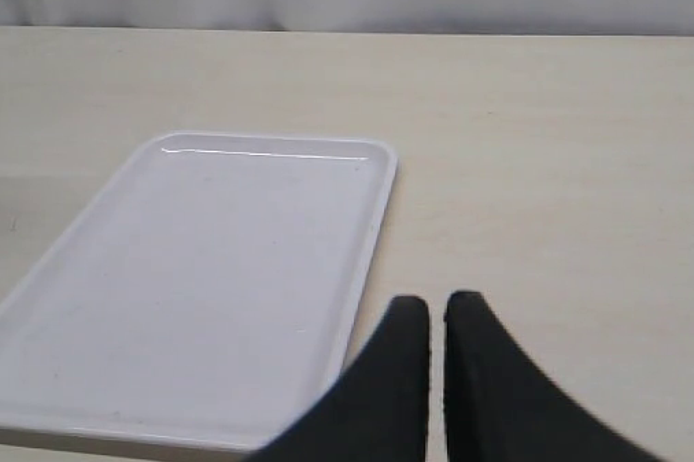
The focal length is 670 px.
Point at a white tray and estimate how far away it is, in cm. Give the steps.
Pixel: (183, 283)
Opposite edges: (23, 279), (356, 308)
Size in the image = √((356 − 23)² + (308 − 279)²) = 334 px
True size ≈ 20.0 cm
Depth = focal length × true size ÷ size in the image = 670 × 20.0 ÷ 334 = 40.1 cm
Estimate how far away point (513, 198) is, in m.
0.471
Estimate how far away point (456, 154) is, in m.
0.522
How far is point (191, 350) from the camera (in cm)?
36.3
